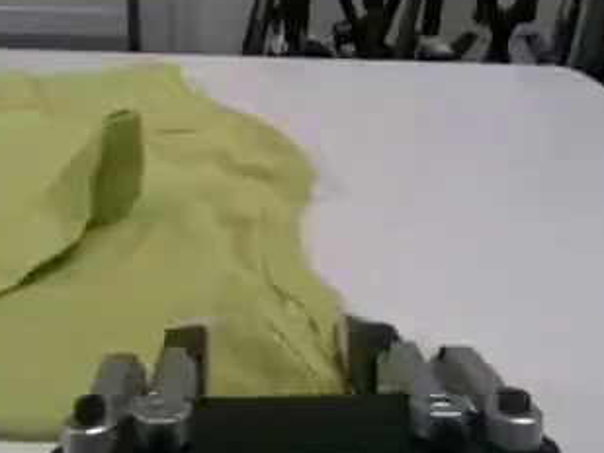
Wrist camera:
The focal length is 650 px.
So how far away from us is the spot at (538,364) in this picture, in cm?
24.7
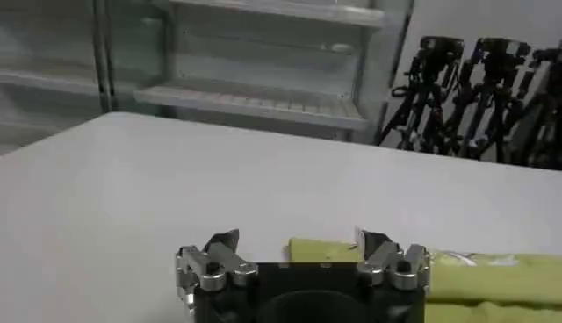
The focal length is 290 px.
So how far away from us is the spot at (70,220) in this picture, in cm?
31.7
